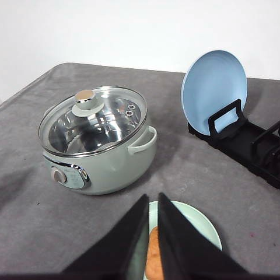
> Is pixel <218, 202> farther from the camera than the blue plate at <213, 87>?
No.
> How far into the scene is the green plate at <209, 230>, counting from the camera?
46.3 cm.
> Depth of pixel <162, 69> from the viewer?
98.4 cm.
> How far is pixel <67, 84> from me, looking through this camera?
103.3 cm.
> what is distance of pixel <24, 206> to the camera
61.0 cm.
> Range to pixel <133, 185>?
59.4 cm.
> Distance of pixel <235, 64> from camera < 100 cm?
Yes.
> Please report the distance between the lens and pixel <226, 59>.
62.2 cm.
